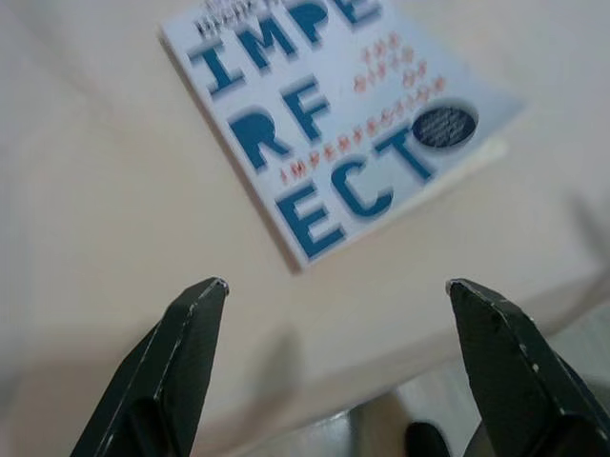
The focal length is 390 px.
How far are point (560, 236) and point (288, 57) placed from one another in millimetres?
205

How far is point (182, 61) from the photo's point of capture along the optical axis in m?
0.26

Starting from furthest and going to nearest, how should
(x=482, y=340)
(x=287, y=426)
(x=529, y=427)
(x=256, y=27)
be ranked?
(x=256, y=27) > (x=287, y=426) > (x=482, y=340) > (x=529, y=427)

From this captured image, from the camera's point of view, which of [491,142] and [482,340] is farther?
[491,142]

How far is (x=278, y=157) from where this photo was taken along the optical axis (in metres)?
0.23

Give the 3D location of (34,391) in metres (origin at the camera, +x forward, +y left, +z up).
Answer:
(0.181, 0.129, -0.078)

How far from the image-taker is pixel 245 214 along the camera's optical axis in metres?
0.23

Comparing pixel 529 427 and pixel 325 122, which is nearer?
pixel 529 427

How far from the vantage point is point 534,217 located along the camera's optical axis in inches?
9.46

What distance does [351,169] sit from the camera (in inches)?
8.66

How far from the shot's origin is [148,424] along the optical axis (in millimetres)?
68

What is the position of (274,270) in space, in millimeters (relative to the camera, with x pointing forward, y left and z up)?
(215, 19, -24)

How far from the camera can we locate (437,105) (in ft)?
0.73

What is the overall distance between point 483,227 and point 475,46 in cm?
15.9

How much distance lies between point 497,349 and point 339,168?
0.500ft

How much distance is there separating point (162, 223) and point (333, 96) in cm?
12.7

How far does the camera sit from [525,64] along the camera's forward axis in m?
0.30

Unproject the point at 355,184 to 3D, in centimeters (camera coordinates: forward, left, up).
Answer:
(21.7, -2.6, 2.4)

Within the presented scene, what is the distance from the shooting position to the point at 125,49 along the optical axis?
10.65 inches

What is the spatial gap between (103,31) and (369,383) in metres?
0.29

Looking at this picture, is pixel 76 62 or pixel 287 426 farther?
pixel 76 62

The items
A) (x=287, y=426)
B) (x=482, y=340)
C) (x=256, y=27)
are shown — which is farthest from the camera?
(x=256, y=27)

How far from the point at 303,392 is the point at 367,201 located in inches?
4.15
